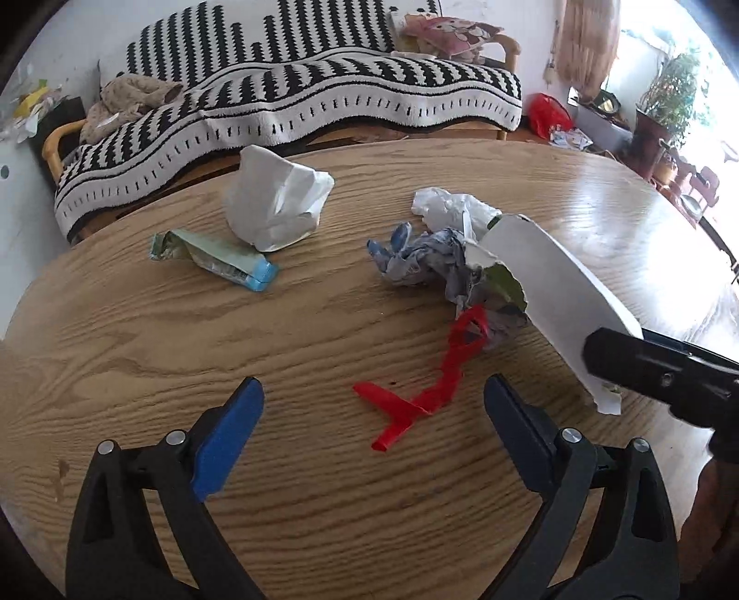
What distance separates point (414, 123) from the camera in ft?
2.323

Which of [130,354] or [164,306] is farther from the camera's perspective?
[164,306]

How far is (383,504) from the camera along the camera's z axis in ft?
0.311

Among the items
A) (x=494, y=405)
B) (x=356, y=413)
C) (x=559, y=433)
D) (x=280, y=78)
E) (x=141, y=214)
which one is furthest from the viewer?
(x=280, y=78)

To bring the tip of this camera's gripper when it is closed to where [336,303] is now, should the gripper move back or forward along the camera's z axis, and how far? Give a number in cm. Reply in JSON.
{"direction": "forward", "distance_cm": 2.5}

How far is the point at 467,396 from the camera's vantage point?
123 millimetres

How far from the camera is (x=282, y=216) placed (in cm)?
14.8

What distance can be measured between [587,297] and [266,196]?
165mm

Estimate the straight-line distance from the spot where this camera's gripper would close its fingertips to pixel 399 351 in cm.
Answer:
1.9

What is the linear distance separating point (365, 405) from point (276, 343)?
0.056 metres

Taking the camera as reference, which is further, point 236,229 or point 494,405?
point 236,229

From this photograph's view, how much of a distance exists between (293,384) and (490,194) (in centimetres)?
21.8

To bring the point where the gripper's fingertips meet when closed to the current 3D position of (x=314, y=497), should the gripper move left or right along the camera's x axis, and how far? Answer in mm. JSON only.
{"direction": "left", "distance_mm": 23}

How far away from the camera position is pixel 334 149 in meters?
0.275

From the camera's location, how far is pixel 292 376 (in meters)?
0.130

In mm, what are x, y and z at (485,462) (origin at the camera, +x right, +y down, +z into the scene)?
(51, 72, 103)

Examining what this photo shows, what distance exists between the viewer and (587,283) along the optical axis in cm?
9.8

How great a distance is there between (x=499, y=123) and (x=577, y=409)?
1016mm

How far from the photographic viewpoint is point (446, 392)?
0.403 feet

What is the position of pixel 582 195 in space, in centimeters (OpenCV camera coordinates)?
(24.2, -11.9, 24.2)

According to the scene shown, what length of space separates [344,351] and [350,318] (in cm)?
1.9

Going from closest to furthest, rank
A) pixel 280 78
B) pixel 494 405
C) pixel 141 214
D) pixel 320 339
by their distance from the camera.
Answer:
pixel 494 405 → pixel 320 339 → pixel 141 214 → pixel 280 78

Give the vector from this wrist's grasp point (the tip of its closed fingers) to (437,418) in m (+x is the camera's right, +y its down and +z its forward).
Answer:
(0.030, 0.019, -0.013)

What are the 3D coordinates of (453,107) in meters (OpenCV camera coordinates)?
(0.256, -0.593, 0.706)

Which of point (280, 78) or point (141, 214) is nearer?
point (141, 214)

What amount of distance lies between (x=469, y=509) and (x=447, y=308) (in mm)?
105

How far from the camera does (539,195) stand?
23.1cm
